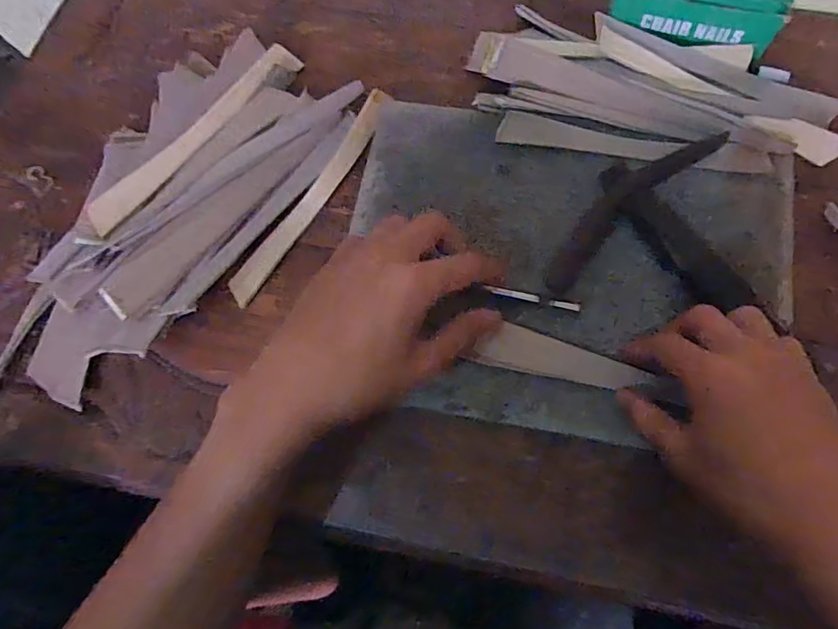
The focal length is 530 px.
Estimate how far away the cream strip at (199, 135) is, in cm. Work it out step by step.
Endpoints: (85, 227), (292, 53)
Real size ≈ 19.0 cm
Apparent size = sqrt((292 - 85)^2 + (227 - 53)^2) = 270 px
Distance = focal length * real size / apparent size = 530 * 19.0 / 270 = 37.3 cm
